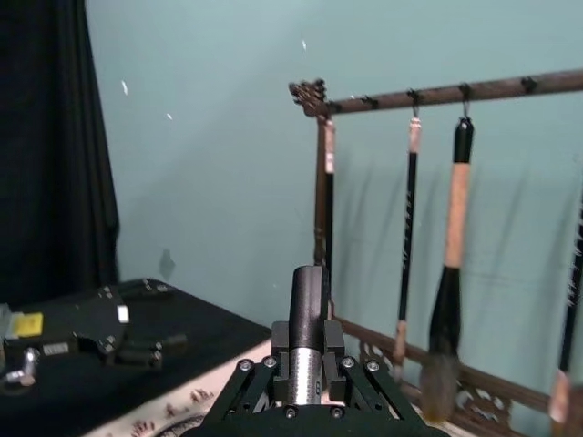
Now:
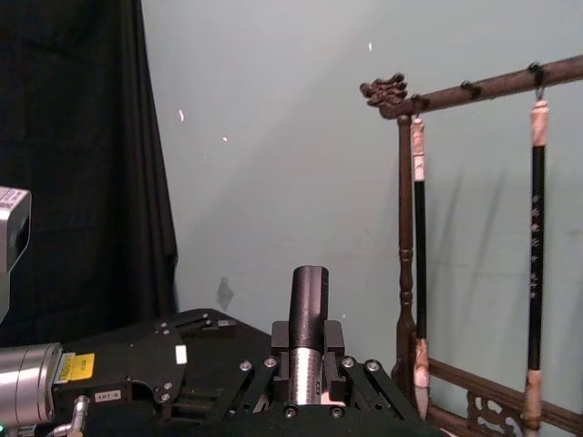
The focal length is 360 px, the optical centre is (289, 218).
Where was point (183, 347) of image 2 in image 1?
[125, 308]
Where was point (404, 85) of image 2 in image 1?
[323, 88]
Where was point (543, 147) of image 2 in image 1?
[415, 154]
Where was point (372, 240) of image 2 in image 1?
[299, 219]
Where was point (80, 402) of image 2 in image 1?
[30, 353]
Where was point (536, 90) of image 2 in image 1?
[414, 109]
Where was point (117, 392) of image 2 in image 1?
[65, 345]
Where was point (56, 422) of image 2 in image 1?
[7, 370]
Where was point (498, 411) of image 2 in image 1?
[379, 353]
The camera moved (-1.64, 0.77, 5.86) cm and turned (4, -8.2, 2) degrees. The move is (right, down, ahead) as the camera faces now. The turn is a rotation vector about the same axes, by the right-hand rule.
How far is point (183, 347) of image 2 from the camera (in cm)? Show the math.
Match in image 1: (125, 308)
Lens distortion: small
Without the rotation = (125, 308) rotated by (-4, 8.2, -2) degrees = (185, 334)
Shift in y = 334 − 347 = -13 px
Pixels from centre = 334 − 218 = 116 px
Depth = (focal length × move down − pixels from centre × move ahead) ÷ shift = (360 × 0.77 − 116 × 5.86) ÷ (-13) = (277.2 − 679.76) ÷ (-13) = -402.56 ÷ (-13) = 31.0 cm
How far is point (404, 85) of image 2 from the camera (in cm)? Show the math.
Match in image 1: (323, 88)
Lens distortion: small
Without the rotation = (323, 88) rotated by (-4, 8.2, -2) degrees = (370, 111)
Shift in x = 370 − 404 = -34 px
Pixels from centre = 370 − 289 = 81 px
Depth = (focal length × move right − pixels from centre × move ahead) ÷ shift = (360 × (-1.64) − 81 × 5.86) ÷ (-34) = (-590.4 − 474.66) ÷ (-34) = -1065.06 ÷ (-34) = 31.3 cm
